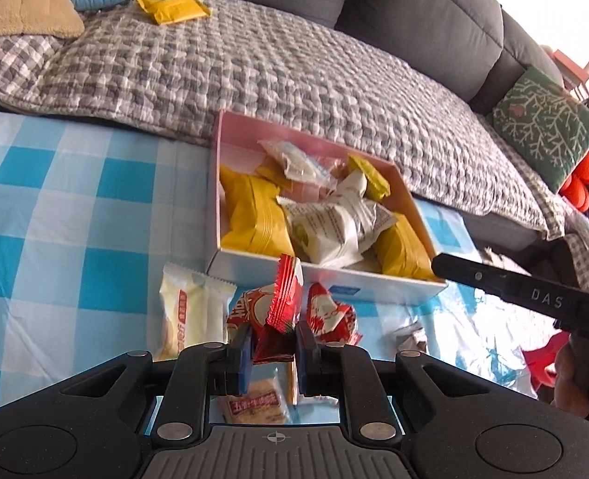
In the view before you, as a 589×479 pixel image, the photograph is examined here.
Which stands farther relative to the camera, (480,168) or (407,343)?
(480,168)

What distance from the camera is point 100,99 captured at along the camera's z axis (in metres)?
0.318

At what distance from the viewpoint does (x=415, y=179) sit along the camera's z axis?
1.682 ft

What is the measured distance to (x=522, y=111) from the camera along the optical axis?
95.5cm

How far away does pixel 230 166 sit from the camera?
1.238ft

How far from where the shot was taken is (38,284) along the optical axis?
8.32 inches

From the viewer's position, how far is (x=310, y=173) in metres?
0.319

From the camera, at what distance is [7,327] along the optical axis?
0.590ft

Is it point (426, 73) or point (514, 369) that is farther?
point (426, 73)

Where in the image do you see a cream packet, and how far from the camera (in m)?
[189, 311], 0.250 m

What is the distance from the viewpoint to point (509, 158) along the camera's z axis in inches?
37.10

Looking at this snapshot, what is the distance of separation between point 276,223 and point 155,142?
0.601 feet

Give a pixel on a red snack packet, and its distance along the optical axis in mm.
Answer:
(284, 297), 145 mm

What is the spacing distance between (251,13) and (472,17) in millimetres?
735

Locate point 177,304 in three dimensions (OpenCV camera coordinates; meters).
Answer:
(-0.088, 0.048, 0.248)

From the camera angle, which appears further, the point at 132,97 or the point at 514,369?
the point at 514,369

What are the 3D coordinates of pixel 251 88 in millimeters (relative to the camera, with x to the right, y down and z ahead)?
(-52, -191, 407)

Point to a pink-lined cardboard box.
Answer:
(226,130)

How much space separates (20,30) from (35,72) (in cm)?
6.9

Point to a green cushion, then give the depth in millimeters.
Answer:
[546, 125], 902 millimeters

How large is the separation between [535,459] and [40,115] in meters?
0.457
